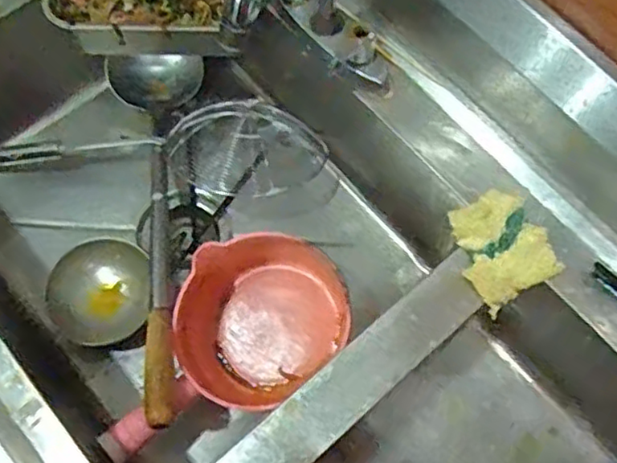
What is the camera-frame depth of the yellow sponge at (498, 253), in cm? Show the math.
Opposite edges: (480, 195), (539, 283)
Actual span across the line of sight ≈ 9.9 cm
Apparent span = √((539 - 480)² + (283 - 195)²) = 106 px
Focal length ≈ 640 px
Distance from the camera = focal length × actual span / apparent span = 640 × 9.9 / 106 = 59.8 cm
